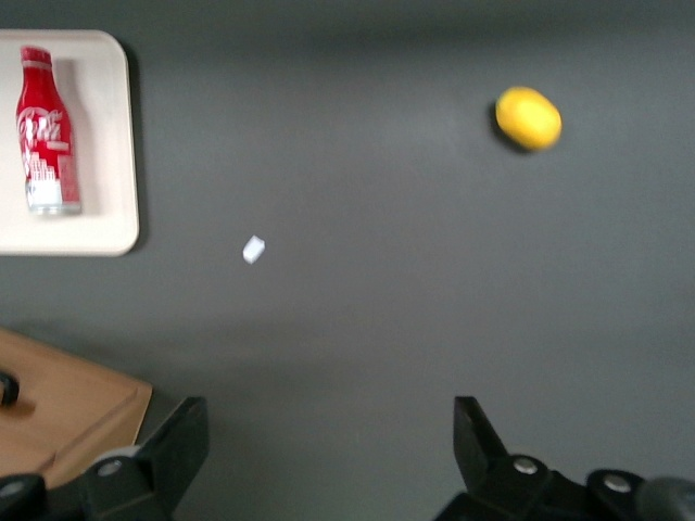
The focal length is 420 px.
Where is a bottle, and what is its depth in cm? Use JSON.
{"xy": [45, 129], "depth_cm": 47.8}
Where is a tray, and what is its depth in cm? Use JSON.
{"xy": [90, 65], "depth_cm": 51.1}
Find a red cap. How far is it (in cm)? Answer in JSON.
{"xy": [29, 53], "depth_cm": 46.8}
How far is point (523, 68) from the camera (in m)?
0.514
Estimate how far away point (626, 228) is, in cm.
54.2
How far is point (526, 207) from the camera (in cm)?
53.7
